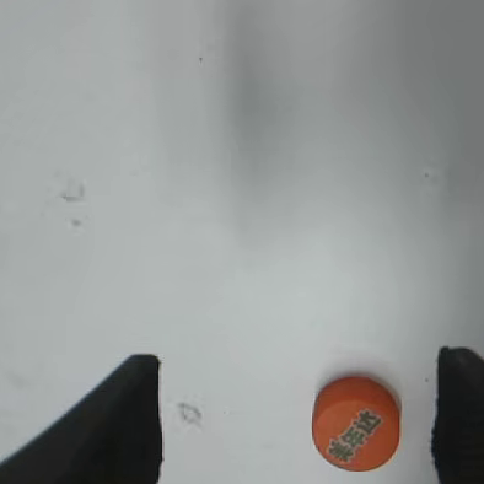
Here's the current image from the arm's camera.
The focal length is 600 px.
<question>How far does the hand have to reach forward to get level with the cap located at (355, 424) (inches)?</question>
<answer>2.3 inches</answer>
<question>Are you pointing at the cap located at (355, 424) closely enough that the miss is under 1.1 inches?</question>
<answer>No</answer>
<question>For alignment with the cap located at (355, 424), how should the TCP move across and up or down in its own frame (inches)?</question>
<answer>Right by 0.8 inches, down by 2.1 inches</answer>
